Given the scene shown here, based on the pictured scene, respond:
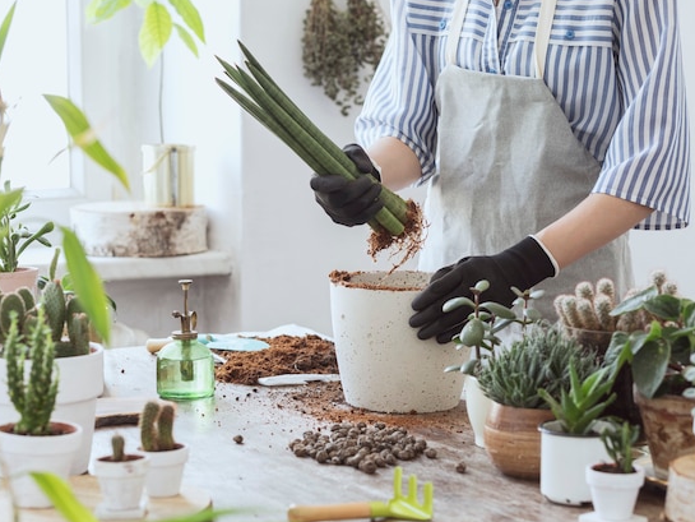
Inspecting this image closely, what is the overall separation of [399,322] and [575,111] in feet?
2.13

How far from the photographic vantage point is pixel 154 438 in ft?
4.08

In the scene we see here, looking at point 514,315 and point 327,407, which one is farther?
point 327,407

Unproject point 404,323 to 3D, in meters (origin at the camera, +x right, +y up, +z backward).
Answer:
(0.08, -0.09, -1.66)

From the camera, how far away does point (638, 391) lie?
4.17 ft

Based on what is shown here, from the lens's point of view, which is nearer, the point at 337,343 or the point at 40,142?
the point at 337,343

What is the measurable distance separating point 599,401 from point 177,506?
51cm

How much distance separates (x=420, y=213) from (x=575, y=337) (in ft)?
1.92

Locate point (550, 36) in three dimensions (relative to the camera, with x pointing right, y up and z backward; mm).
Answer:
(365, 404, -2071)

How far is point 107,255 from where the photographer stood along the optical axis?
3.29 meters

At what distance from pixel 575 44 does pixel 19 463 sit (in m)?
1.28

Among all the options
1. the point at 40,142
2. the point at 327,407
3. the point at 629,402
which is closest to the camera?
the point at 629,402

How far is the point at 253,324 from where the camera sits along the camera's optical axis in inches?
135

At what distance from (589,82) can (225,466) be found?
104cm

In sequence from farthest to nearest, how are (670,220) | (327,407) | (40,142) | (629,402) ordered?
(40,142)
(670,220)
(327,407)
(629,402)

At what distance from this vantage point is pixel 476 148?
2.19m

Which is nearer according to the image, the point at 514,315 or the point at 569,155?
the point at 514,315

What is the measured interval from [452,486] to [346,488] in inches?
4.8

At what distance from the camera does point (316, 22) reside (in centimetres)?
336

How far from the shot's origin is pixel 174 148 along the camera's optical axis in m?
3.35

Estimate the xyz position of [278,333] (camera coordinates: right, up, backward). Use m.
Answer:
(-0.13, -0.14, -2.23)

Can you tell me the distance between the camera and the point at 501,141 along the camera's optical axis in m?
2.16

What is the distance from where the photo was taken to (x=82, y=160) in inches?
141
